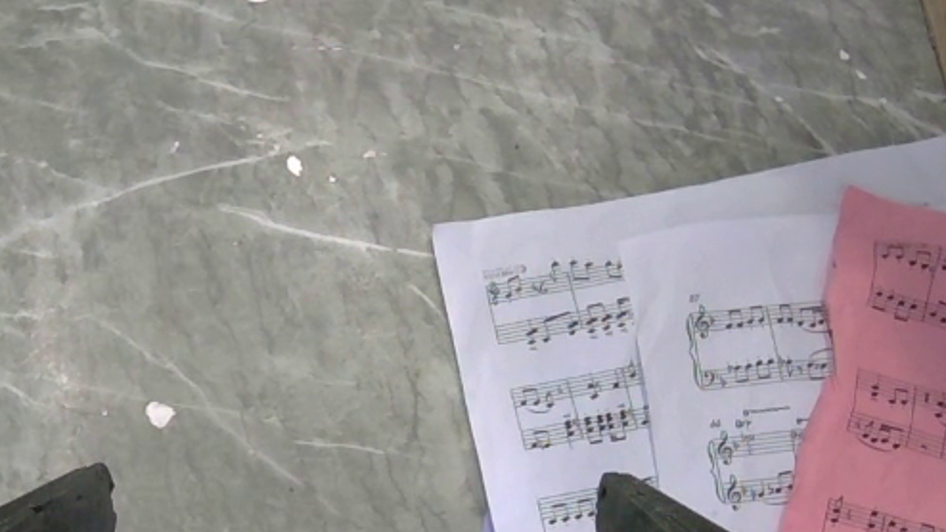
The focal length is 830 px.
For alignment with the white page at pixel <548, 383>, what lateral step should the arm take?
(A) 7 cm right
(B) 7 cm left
A
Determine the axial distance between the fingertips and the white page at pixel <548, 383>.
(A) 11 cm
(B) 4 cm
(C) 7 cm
A
